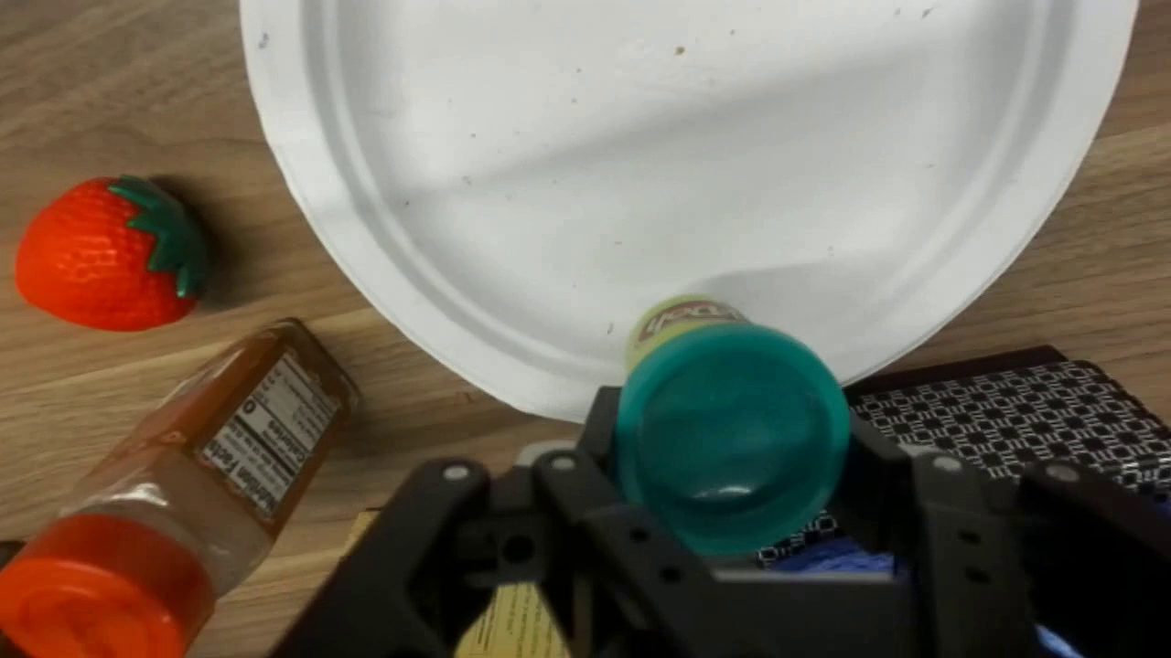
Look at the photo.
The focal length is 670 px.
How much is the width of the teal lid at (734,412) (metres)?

The teal lid at (734,412): about 0.050 metres.

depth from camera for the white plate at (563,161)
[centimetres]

Around 20.1 centimetres.

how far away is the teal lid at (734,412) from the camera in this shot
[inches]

Close to 5.9 inches.

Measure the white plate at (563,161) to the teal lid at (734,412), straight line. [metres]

Around 0.095 metres.

